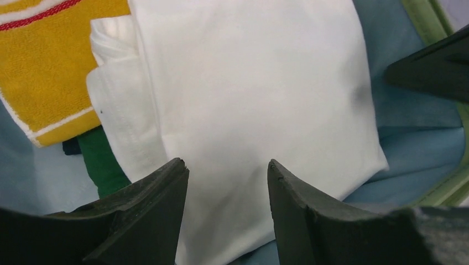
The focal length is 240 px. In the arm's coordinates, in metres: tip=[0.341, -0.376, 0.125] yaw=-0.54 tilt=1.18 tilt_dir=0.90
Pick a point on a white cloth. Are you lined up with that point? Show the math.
White cloth: pixel (253, 67)
Going straight down, the gripper lands at: (218, 166)
Error right in the picture ≈ 0.023 m
Error up in the picture ≈ 0.076 m
Picture right, in the arm's axes = (cos(yaw), sin(yaw)) = (cos(-0.54), sin(-0.54)) = (0.858, -0.514)
Picture up, in the arm's axes = (-sin(yaw), cos(yaw)) = (0.514, 0.858)
Move = error right · picture right + error up · picture up = 0.023 · (0.858, -0.514) + 0.076 · (0.514, 0.858) = (0.059, 0.053) m
Goal = tip + move = (0.341, -0.376) + (0.059, 0.053) = (0.400, -0.323) m
Length of the move = √(0.059² + 0.053²) = 0.079 m
Lined up (within 0.02 m)? 0.079 ≥ 0.02, so no
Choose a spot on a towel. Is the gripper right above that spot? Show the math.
Towel: pixel (47, 63)
Going straight down, the gripper lands at: (218, 166)
Error right in the picture ≈ -0.124 m
Error up in the picture ≈ 0.073 m
Picture right, in the arm's axes = (cos(yaw), sin(yaw)) = (cos(-0.54), sin(-0.54)) = (0.858, -0.514)
Picture up, in the arm's axes = (-sin(yaw), cos(yaw)) = (0.514, 0.858)
Move = error right · picture right + error up · picture up = -0.124 · (0.858, -0.514) + 0.073 · (0.514, 0.858) = (-0.069, 0.126) m
Goal = tip + move = (0.341, -0.376) + (-0.069, 0.126) = (0.272, -0.250) m
Length of the move = √((-0.069)² + 0.126²) = 0.144 m
Lined up (within 0.02 m)? 0.144 ≥ 0.02, so no
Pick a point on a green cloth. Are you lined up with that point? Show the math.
Green cloth: pixel (108, 176)
Going straight down, the gripper lands at: (218, 166)
Error right in the picture ≈ -0.075 m
Error up in the picture ≈ -0.007 m
Picture right, in the arm's axes = (cos(yaw), sin(yaw)) = (cos(-0.54), sin(-0.54)) = (0.858, -0.514)
Picture up, in the arm's axes = (-sin(yaw), cos(yaw)) = (0.514, 0.858)
Move = error right · picture right + error up · picture up = -0.075 · (0.858, -0.514) + (-0.007) · (0.514, 0.858) = (-0.068, 0.033) m
Goal = tip + move = (0.341, -0.376) + (-0.068, 0.033) = (0.273, -0.343) m
Length of the move = √((-0.068)² + 0.033²) = 0.076 m
Lined up (within 0.02 m)? 0.076 ≥ 0.02, so no
